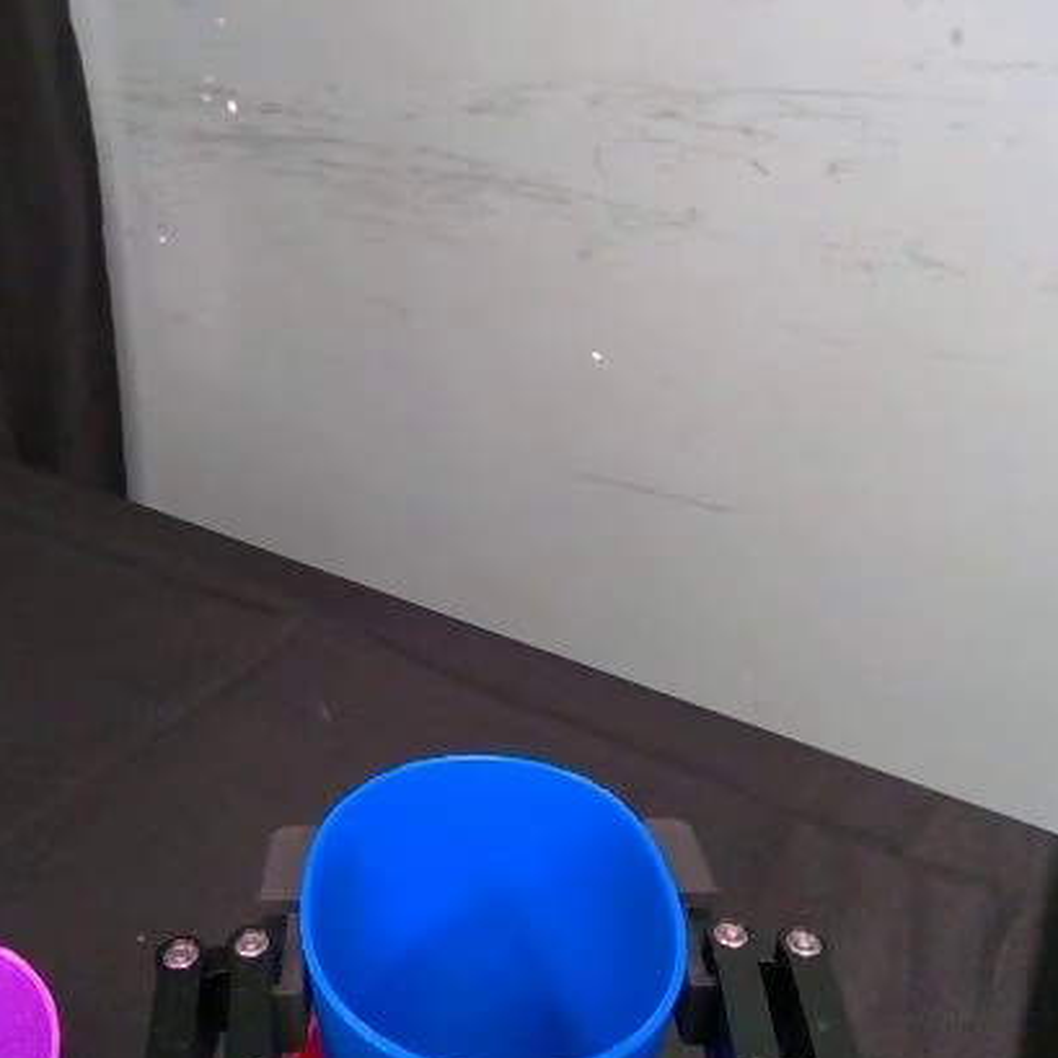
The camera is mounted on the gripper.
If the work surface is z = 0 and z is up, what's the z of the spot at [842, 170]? Its height is 176 mm.
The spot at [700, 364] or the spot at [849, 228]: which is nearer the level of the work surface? The spot at [700, 364] is lower.
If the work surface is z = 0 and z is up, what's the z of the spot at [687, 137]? It's 185 mm up.
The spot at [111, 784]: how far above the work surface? Its height is 0 mm.
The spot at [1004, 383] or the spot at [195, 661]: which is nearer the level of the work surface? The spot at [195, 661] is lower.
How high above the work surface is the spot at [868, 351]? Its height is 78 mm.
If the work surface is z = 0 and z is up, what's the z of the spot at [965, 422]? Its height is 48 mm.
